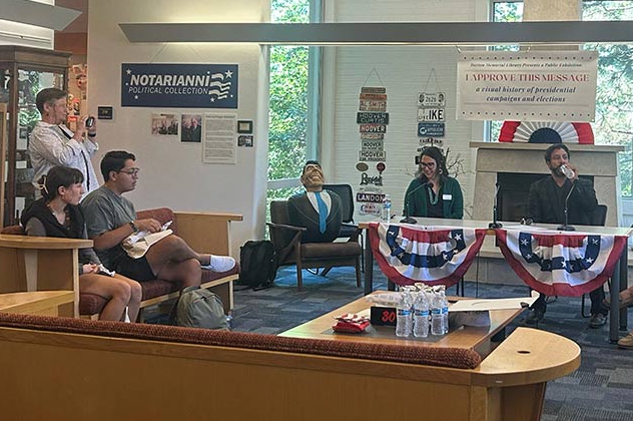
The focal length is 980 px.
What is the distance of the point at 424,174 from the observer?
852cm

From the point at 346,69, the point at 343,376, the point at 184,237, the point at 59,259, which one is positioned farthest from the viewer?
the point at 346,69

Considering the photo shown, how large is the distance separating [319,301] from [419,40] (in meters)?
2.68

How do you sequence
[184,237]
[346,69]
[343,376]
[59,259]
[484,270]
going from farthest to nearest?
[346,69], [484,270], [184,237], [59,259], [343,376]

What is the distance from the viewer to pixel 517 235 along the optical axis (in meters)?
7.01

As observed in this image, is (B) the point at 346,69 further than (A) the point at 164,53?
Yes

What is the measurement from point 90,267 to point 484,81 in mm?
4794

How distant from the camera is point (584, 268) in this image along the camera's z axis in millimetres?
6882

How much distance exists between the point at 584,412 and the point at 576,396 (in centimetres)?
31

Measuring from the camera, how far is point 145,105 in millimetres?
10426

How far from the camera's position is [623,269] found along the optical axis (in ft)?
23.8

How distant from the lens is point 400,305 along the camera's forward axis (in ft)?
15.5

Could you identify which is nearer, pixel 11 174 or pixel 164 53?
pixel 11 174

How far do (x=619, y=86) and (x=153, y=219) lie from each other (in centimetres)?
592

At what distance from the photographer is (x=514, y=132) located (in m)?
10.3

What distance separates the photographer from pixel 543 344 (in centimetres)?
313

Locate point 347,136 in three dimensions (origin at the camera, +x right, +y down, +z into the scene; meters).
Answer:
(0.38, -0.92, 12.21)

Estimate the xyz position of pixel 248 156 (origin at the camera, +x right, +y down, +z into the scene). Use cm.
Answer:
(-69, -55, 1010)

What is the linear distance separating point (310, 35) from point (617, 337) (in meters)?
4.32

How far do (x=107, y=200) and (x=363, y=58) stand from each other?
622 cm

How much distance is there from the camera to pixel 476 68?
31.2 feet

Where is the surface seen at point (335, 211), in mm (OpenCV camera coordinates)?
(182, 4, 9497)

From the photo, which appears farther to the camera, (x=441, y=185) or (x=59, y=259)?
(x=441, y=185)
